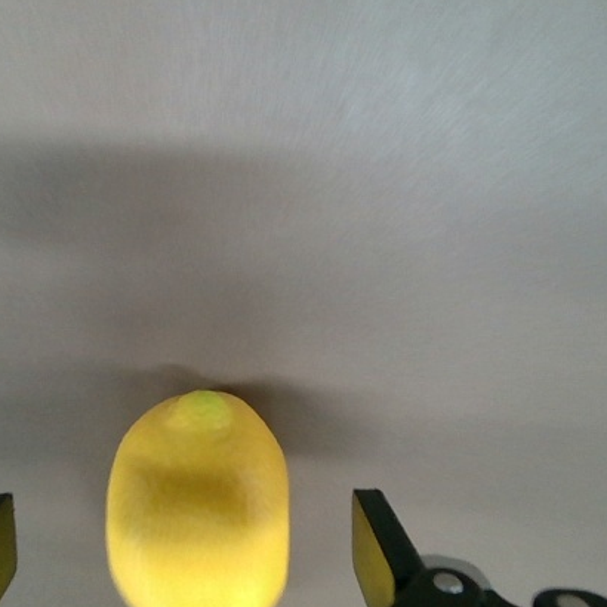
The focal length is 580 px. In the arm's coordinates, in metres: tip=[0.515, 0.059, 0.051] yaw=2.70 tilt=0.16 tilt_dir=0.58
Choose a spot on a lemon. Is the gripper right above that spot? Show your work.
Lemon: pixel (199, 512)
Spot straight below the gripper: (184, 497)
Gap right in the image ≈ 0.004 m
Gap up in the image ≈ -0.004 m
Image right, in the arm's axes = (cos(yaw), sin(yaw)) = (cos(2.70), sin(2.70)) = (-0.904, 0.427)
Image up, in the arm's axes = (-sin(yaw), cos(yaw)) = (-0.427, -0.904)
Move = gap right × image right + gap up × image up = 0.004 × (-0.904, 0.427) + (-0.004) × (-0.427, -0.904) = (-0.002, 0.005) m
Target = tip + move = (0.515, 0.059) + (-0.002, 0.005) = (0.513, 0.064) m
Distance to move = √((-0.002)² + 0.005²) = 0.005 m
Lined up (within 0.02 m)? 0.005 < 0.02, so yes
